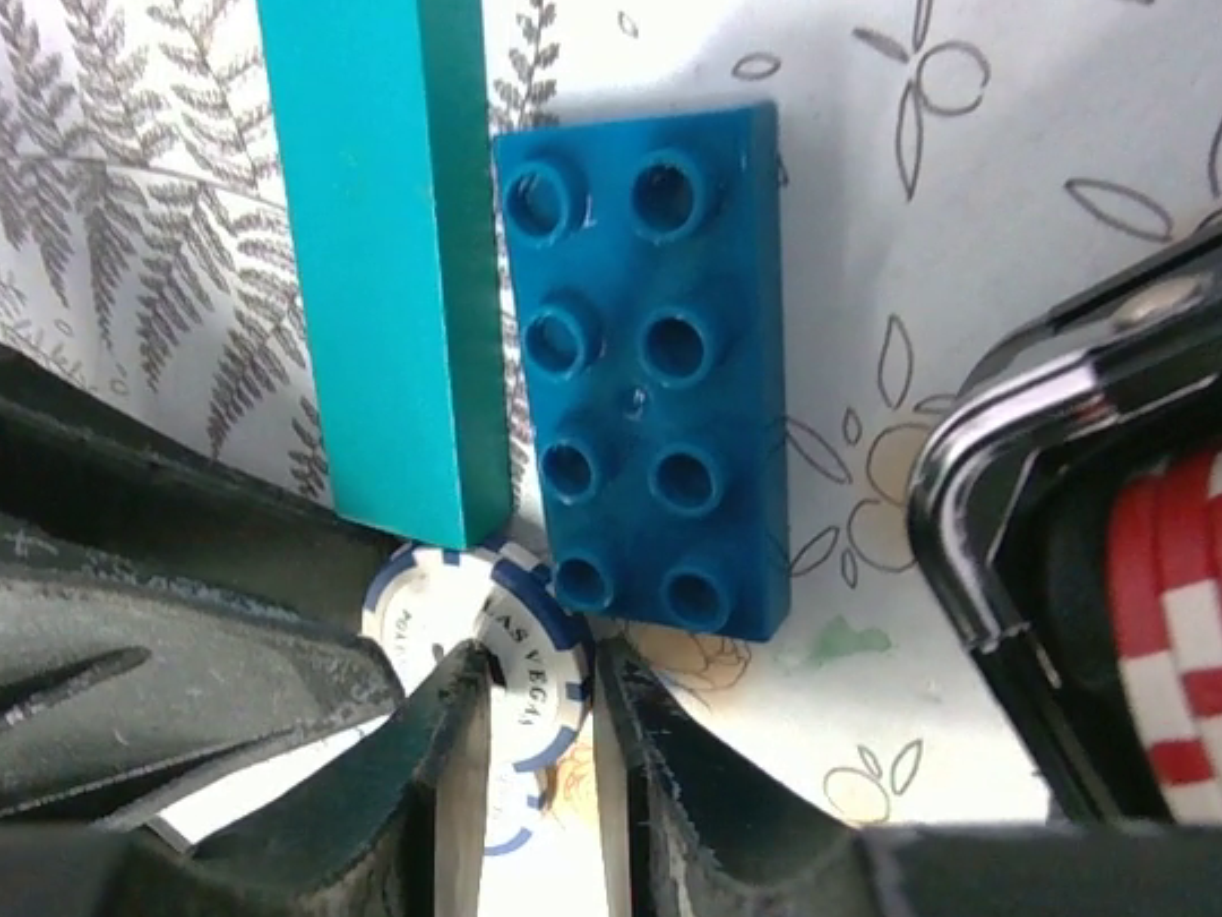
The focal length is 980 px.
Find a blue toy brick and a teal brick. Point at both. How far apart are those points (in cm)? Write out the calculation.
Blue toy brick: pixel (634, 198), depth ≈ 10.6 cm
Teal brick: pixel (374, 44), depth ≈ 11.3 cm
Gap in the image plane ≈ 3.6 cm
Depth gap = 11.3 - 10.6 = 0.7 cm
Total distance = √(gap in the image plane² + depth gap²) = √(3.6² + 0.7²) = 3.7 cm
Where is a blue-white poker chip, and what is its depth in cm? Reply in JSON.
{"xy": [449, 594], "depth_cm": 14.8}
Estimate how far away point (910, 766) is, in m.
0.132
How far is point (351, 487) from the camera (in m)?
0.147
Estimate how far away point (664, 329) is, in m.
0.112
